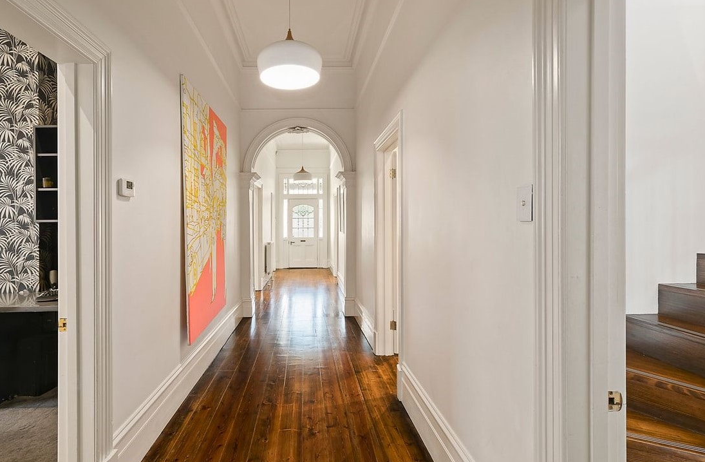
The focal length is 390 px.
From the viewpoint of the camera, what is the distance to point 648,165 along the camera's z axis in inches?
83.2

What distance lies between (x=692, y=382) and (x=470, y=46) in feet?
5.38

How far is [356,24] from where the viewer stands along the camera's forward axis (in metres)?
4.16

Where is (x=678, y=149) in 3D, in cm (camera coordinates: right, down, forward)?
(175, -44, 211)

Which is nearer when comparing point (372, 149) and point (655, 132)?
point (655, 132)

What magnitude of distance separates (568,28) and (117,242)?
2.03 meters

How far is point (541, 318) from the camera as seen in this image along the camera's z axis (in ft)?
3.75

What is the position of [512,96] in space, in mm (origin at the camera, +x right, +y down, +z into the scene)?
(539, -451, 1320)

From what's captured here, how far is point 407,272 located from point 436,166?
920mm

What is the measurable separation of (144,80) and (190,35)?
43.0 inches

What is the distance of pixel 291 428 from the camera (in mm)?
2494

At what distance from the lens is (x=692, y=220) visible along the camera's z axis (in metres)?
2.12

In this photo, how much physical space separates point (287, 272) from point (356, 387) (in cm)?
752

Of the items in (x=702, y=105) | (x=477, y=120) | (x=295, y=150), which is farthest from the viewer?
(x=295, y=150)

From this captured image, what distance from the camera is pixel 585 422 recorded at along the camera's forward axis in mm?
1095

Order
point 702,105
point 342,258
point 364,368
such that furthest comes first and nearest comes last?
1. point 342,258
2. point 364,368
3. point 702,105

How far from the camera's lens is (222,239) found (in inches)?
157

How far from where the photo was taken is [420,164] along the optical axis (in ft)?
7.98

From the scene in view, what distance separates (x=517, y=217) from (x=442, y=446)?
1.33 meters

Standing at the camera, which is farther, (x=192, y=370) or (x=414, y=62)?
(x=192, y=370)

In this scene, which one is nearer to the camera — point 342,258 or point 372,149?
point 372,149

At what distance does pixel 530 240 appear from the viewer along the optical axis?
1.22 metres

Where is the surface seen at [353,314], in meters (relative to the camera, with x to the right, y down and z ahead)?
(0.02, 1.16, 5.46)
